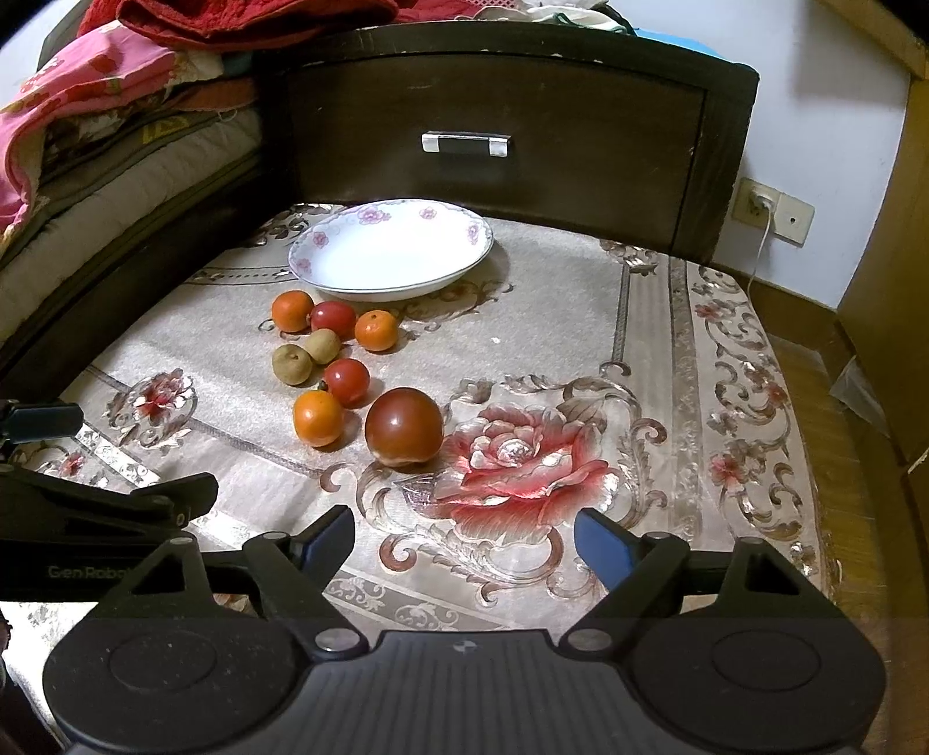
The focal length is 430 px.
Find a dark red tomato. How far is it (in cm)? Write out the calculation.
Pixel: (346, 378)
Opposite edges: (338, 359), (359, 403)
Apparent span = √((359 - 338)² + (403 - 359)²) = 49 px
Real span ≈ 3.1 cm
Distance = focal length · real span / apparent span = 430 · 3.1 / 49 = 27.2 cm
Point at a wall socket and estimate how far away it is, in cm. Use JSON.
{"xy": [791, 221], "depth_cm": 60.2}
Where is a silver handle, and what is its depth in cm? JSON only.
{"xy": [459, 143], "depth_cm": 37.4}
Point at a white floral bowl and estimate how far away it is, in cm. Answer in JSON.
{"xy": [392, 250], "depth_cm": 39.4}
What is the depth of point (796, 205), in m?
0.576
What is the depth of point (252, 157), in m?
0.446
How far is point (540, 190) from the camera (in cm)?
40.3
